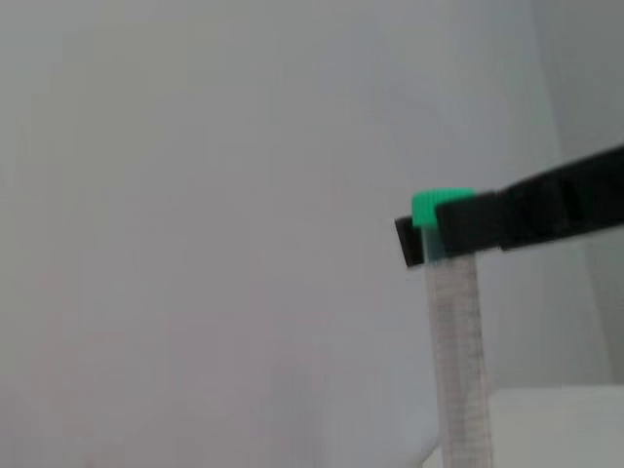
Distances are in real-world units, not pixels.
point-to-point distance the point at (x=129, y=336)–the point at (x=150, y=378): 30 mm.
camera depth of the point at (x=129, y=336): 369 mm.
the point at (x=150, y=378) depth: 375 mm.
